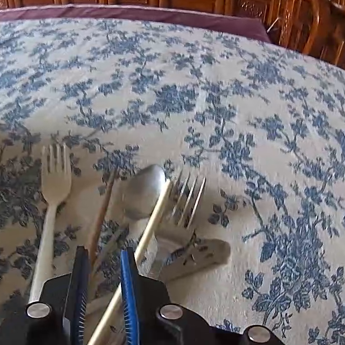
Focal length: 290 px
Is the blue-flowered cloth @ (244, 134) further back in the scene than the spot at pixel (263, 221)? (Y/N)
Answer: Y
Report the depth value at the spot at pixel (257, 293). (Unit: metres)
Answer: about 0.173 m
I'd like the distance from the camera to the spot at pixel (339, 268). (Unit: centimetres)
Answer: about 19.3 cm
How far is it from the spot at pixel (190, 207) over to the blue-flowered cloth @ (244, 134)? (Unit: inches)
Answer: about 4.5 in
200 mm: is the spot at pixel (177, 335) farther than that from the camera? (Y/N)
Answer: N
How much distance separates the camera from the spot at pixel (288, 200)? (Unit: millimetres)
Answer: about 233 mm
